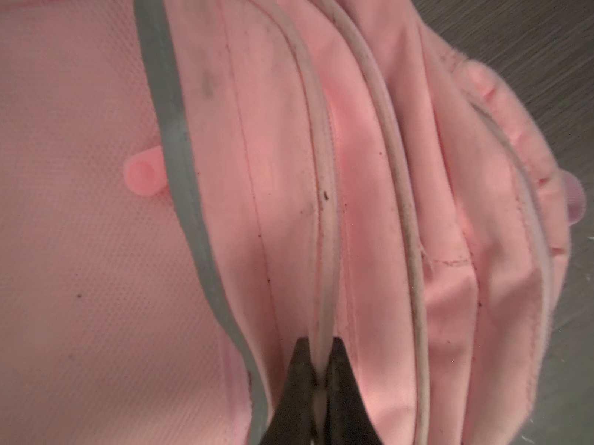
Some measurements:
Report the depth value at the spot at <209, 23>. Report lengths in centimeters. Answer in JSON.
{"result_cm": 8.7}
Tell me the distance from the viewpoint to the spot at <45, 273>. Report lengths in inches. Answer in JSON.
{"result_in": 4.0}
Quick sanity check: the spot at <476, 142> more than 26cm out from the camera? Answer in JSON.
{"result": false}
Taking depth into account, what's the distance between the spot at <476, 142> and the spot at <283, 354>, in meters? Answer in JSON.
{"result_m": 0.122}
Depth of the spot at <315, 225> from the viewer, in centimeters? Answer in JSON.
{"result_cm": 9.4}
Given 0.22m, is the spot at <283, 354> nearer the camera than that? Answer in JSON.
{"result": true}
